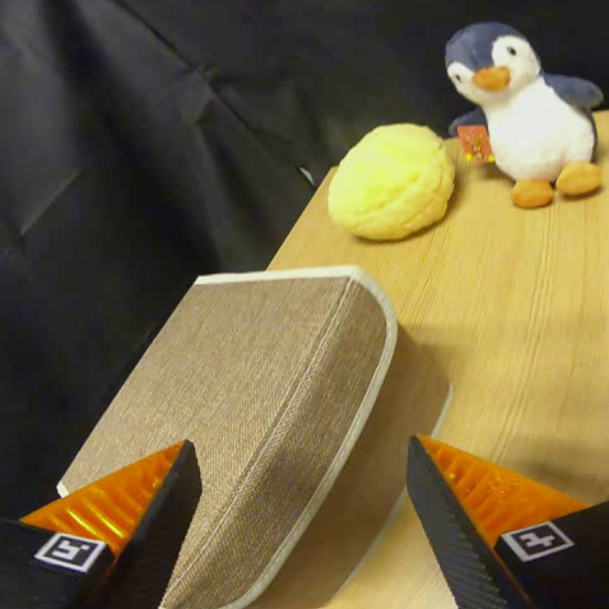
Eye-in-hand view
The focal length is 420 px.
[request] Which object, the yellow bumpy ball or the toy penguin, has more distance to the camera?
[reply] the yellow bumpy ball
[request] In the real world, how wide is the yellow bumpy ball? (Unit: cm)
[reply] 16.3 centimetres
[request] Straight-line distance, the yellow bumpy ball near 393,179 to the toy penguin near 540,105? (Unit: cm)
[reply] 21.4 centimetres
